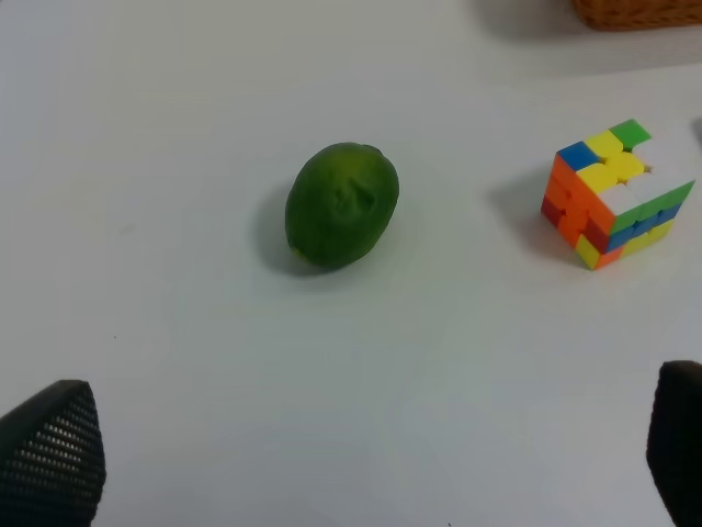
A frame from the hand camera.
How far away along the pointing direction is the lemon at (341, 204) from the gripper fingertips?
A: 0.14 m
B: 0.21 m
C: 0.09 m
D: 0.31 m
B
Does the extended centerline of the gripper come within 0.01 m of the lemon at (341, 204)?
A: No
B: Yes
A
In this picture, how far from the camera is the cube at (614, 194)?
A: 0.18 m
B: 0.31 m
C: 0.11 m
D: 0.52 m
B
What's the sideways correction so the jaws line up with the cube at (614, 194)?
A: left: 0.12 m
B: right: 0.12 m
B
